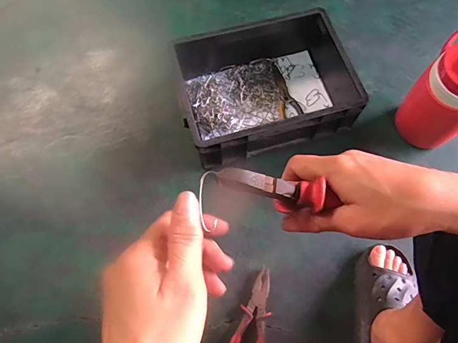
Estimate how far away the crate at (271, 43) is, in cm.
75.1
